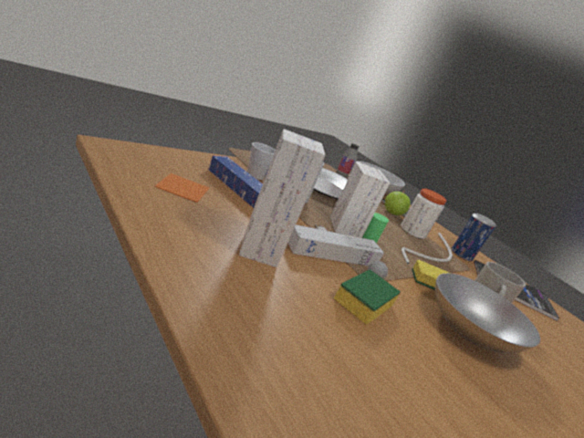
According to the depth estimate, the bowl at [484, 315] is 77.3 centimeters from the camera.
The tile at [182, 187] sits 80.8 centimeters from the camera.
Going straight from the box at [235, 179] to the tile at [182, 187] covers 12.8 centimeters.
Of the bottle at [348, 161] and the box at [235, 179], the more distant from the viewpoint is the bottle.
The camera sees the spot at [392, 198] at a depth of 115.3 centimeters.
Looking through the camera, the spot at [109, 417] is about 124.1 centimeters away.
